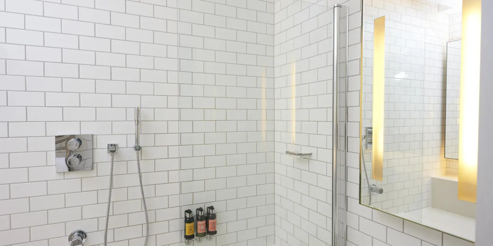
- How far does the camera sit from the chrome shower valve plate near 73,153?
a) 1.65 metres
b) 3.12 metres
- a)
- Between the illuminated gold light strip near 377,97 and the toiletry bottle near 189,225, how far is it?
a) 0.55 metres
b) 0.96 metres
- b)
- Work out how far the illuminated gold light strip near 377,97 is from the camera's viewpoint.
a) 1.33 metres
b) 0.73 metres
- a)
- distance from the point at 256,22 to the chrome shower valve plate near 73,153?
a) 1.12 metres
b) 0.57 metres
- a)
